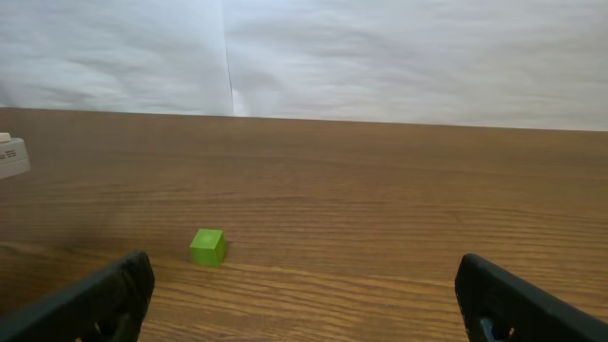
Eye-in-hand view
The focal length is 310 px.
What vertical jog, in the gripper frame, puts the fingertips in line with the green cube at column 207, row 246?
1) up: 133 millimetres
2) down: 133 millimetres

2

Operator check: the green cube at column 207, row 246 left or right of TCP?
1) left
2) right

1

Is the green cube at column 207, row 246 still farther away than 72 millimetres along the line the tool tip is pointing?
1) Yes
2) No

1

